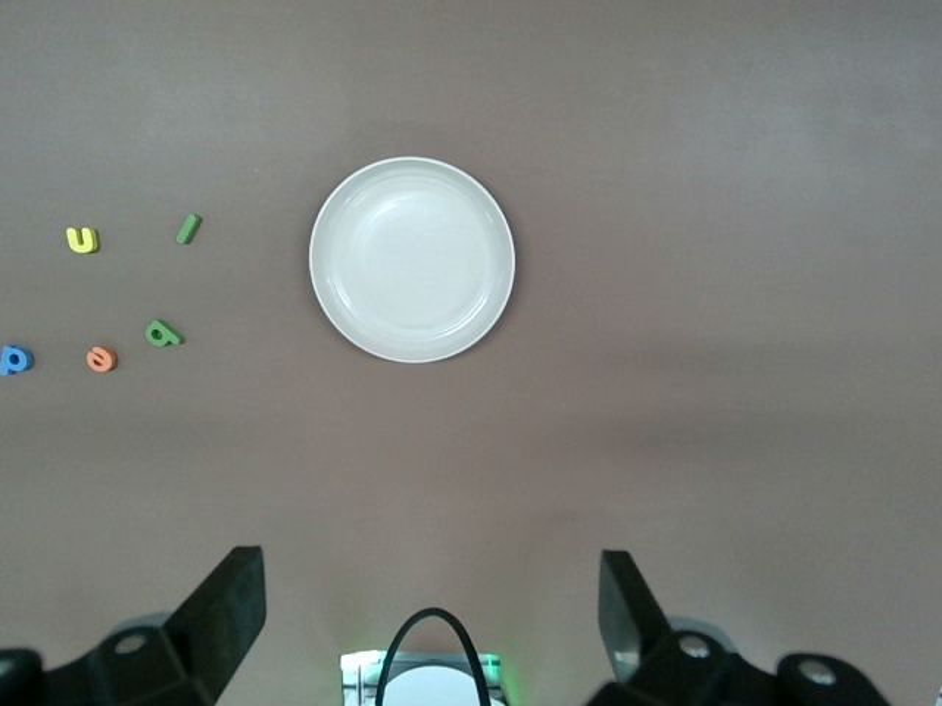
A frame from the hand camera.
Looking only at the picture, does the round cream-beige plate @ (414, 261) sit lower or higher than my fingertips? The round cream-beige plate @ (414, 261) is higher in the picture.
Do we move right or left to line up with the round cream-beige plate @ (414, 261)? From the hand's current position, the round cream-beige plate @ (414, 261) is to the left.
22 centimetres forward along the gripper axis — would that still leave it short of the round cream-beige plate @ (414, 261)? yep
